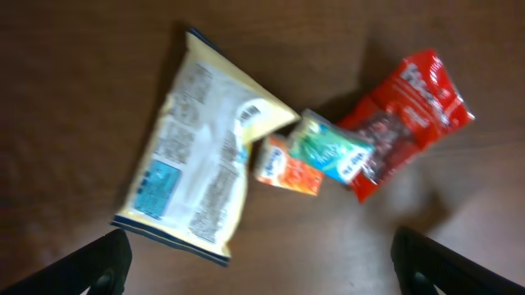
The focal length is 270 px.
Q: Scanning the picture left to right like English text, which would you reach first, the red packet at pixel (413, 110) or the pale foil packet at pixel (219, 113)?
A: The pale foil packet.
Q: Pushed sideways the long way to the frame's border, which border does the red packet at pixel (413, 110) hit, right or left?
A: Left.
